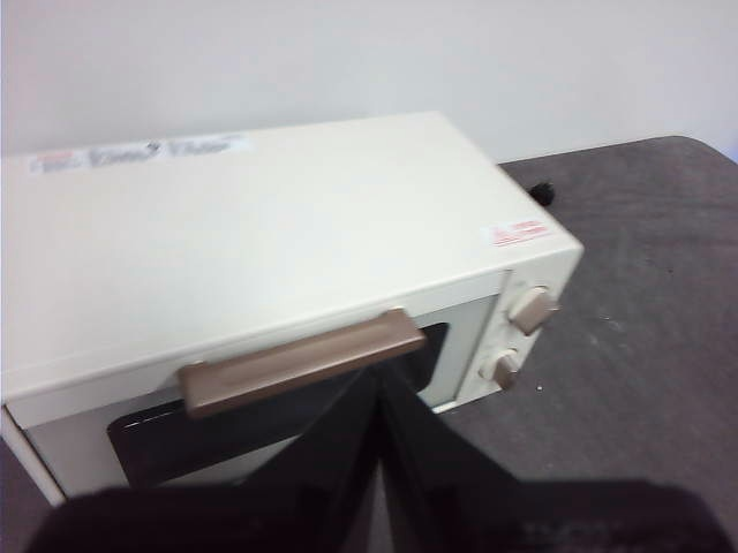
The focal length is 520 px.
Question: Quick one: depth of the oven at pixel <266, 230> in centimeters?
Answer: roughly 33.5 cm

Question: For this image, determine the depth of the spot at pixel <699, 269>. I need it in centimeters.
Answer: roughly 70.5 cm

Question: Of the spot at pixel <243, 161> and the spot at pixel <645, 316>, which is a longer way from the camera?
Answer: the spot at pixel <645, 316>

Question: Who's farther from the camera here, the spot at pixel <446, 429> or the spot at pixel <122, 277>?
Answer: the spot at pixel <122, 277>

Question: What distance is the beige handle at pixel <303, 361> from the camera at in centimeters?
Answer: roughly 28.4 cm

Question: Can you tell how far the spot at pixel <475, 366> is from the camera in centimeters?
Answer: roughly 43.0 cm

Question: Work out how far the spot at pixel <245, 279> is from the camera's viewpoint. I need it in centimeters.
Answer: roughly 30.2 cm

